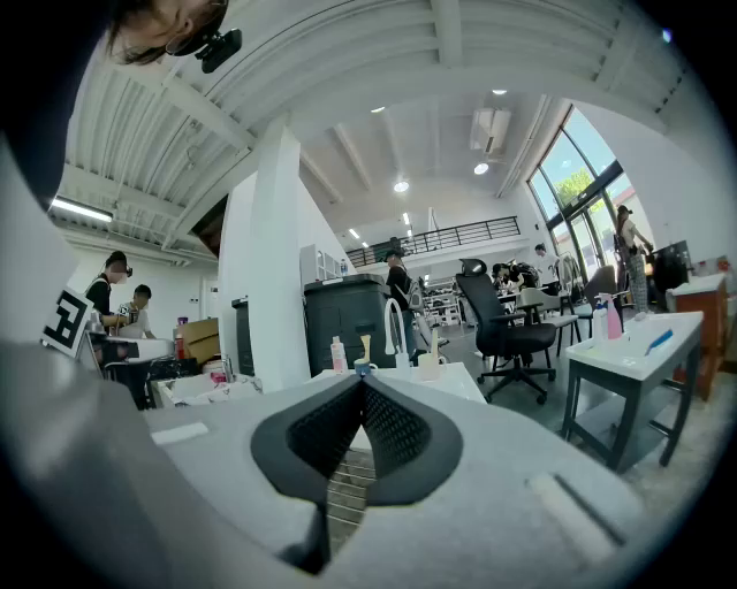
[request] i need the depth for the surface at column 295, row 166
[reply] 3.7 ft.
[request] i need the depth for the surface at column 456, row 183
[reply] 17.1 ft.
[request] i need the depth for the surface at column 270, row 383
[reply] 2.5 ft.
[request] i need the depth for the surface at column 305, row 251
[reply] 7.9 ft.
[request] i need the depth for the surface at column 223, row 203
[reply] 5.3 ft.
